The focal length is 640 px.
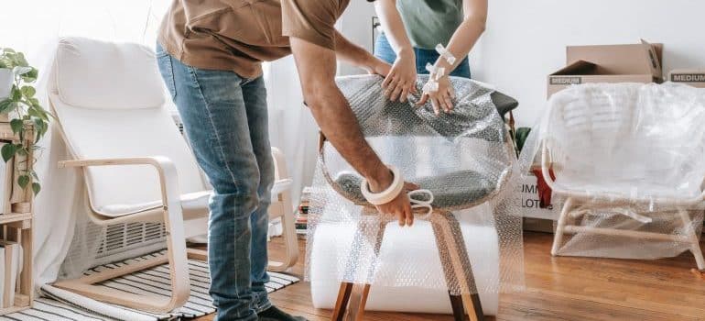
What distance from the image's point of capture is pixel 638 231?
2.44 m

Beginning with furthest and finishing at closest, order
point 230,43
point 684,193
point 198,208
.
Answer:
point 684,193 > point 198,208 > point 230,43

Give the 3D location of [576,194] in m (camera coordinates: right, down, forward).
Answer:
(0.85, 0.13, 2.42)

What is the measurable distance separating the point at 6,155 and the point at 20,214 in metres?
0.18

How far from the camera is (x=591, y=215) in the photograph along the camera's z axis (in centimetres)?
258

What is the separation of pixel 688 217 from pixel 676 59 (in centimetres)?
100

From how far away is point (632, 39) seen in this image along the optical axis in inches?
122

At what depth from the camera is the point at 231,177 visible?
50.9 inches

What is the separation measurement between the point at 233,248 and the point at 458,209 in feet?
1.53

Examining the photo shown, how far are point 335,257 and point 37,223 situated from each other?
1.03 meters

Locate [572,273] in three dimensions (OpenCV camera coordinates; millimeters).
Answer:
(767, 394, 2234)

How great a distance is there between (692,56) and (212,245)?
2.58 meters

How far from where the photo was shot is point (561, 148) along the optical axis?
2.54 meters

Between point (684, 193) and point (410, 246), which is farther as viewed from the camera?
point (684, 193)

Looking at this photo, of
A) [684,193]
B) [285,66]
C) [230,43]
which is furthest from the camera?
[285,66]

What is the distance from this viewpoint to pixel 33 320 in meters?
1.75

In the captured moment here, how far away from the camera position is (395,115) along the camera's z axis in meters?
1.38

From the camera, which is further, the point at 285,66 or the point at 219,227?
the point at 285,66

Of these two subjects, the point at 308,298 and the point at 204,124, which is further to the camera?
the point at 308,298

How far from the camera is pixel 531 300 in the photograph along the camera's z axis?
1.93 meters

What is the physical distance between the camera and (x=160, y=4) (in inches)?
101

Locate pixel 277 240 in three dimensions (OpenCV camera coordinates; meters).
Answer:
(-0.33, 0.35, 2.80)

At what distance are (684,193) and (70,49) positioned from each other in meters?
2.16
